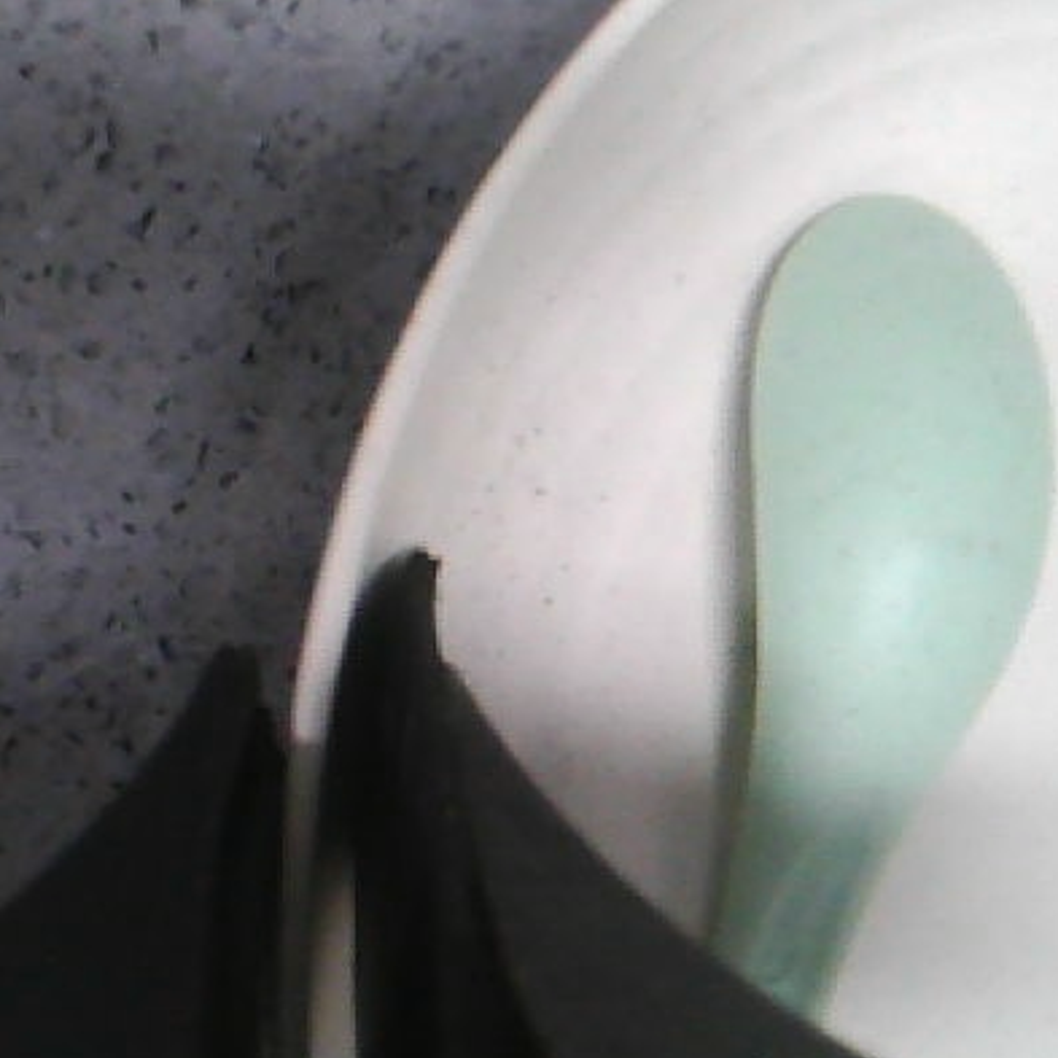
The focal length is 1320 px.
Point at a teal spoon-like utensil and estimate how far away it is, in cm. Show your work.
Position in the image: (900, 434)
Endpoints: (871, 883), (917, 203)
Apparent size = sqrt((917 - 871)^2 + (883 - 203)^2) = 682 px
Physical size ≈ 8.2 cm
Distance = focal length * physical size / apparent size = 1320 * 8.2 / 682 = 15.9 cm
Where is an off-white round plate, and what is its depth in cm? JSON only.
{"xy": [973, 41], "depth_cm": 15.4}
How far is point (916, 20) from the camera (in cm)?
15.1
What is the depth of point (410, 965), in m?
0.089
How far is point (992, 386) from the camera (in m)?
0.161
